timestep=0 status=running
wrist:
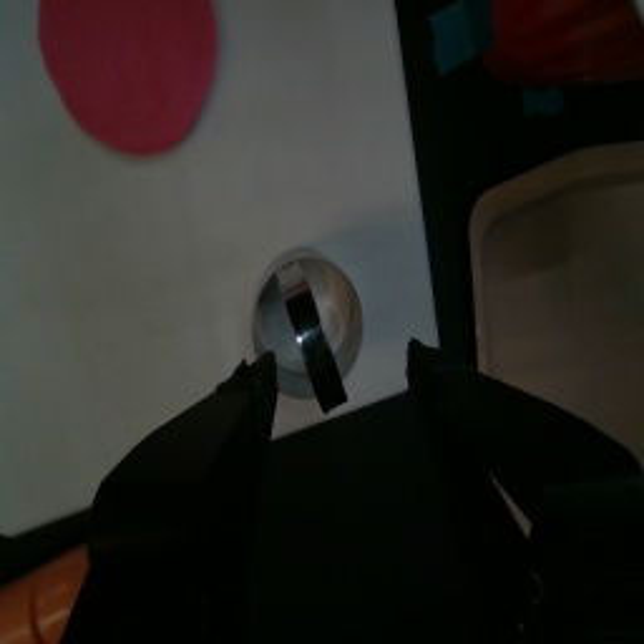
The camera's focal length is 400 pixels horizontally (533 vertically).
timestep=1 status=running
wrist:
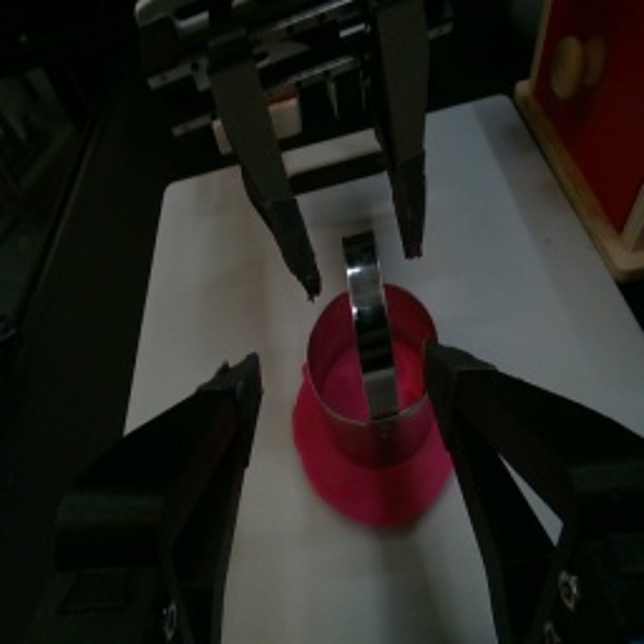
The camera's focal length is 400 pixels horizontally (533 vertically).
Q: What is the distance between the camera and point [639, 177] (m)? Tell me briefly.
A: Close to 0.191 metres.
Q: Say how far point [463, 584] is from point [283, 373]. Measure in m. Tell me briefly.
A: 0.119 metres
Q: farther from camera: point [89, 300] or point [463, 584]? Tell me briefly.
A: Point [89, 300] sits farther back.
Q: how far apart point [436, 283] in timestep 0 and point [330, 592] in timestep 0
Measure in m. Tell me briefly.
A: I'd say 0.170 metres.
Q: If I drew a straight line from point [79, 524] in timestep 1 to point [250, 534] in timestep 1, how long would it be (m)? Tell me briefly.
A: Roughly 0.124 metres.
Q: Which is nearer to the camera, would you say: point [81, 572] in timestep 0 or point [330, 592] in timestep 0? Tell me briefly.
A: Point [81, 572] in timestep 0, I think.
